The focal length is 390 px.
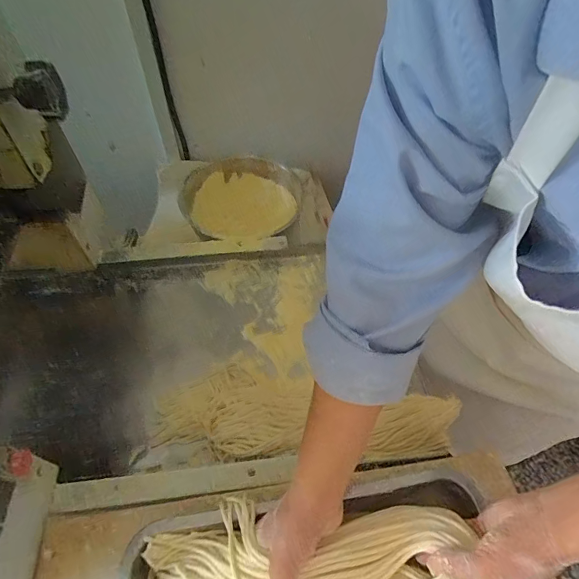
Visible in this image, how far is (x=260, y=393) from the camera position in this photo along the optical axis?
23.60 inches

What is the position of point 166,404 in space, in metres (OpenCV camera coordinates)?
(-0.193, 0.180, 0.609)

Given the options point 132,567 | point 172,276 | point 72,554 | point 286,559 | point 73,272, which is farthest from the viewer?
point 172,276

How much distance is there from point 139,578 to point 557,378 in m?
0.522

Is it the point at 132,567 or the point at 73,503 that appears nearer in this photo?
the point at 132,567

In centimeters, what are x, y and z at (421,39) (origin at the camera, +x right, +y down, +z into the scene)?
(6.8, -12.9, 19.9)

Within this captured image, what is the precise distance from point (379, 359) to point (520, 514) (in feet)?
0.634

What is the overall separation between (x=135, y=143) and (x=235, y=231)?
30.4cm

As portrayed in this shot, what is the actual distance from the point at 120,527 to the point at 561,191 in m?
0.549

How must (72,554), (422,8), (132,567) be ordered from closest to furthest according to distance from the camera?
(422,8), (132,567), (72,554)

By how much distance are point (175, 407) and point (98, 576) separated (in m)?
0.221

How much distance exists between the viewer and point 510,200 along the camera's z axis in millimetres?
247

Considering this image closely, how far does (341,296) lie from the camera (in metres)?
0.320

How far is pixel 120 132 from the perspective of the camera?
0.834 meters

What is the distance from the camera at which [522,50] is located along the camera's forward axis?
0.173 m

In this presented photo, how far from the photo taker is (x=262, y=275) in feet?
2.495

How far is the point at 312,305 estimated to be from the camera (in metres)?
0.727

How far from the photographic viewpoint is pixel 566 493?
33.1 cm

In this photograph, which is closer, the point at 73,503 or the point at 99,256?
the point at 73,503

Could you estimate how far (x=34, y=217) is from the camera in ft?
1.907

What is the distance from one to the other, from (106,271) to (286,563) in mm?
552

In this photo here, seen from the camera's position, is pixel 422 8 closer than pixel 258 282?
Yes

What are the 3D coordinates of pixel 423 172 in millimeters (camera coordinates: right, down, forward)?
(83, -72, 240)
